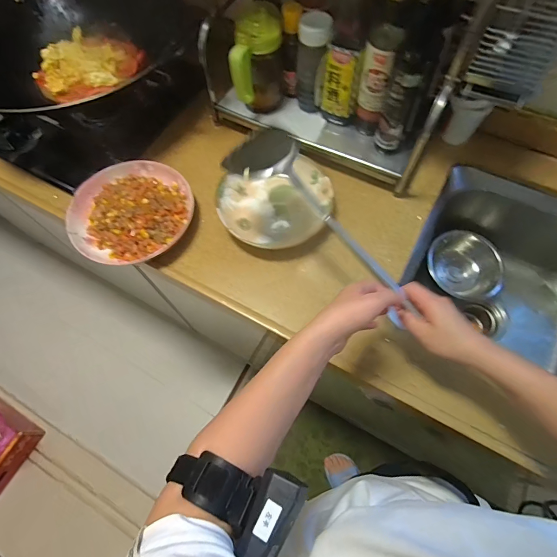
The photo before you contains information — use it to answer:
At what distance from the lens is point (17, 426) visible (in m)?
1.254

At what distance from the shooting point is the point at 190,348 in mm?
1561

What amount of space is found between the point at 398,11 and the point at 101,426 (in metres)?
1.508

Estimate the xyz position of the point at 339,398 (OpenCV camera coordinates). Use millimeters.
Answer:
(213, 417, 1231)

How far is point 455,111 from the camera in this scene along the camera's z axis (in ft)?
2.078

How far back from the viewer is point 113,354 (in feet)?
4.769

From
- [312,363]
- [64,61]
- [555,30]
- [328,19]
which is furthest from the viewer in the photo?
[64,61]

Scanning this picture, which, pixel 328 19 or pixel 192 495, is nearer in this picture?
pixel 192 495

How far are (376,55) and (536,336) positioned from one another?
2.120ft

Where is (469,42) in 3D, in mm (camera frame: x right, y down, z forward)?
(243, -300, 449)

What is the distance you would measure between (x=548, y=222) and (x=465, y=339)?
466 millimetres

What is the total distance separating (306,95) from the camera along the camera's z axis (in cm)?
66.4

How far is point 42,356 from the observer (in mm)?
1387

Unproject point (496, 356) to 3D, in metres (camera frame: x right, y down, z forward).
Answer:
(0.233, 0.083, 0.376)

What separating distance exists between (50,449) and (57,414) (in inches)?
4.68

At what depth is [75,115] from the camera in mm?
764

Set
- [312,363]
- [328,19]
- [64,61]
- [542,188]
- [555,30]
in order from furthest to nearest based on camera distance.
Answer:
[64,61], [542,188], [328,19], [555,30], [312,363]

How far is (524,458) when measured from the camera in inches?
18.04

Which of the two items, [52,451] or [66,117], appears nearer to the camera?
[66,117]

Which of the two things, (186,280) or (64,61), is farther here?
(64,61)

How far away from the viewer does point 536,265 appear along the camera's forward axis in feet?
2.555

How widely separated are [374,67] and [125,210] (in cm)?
46.6

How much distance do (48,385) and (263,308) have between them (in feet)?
3.891
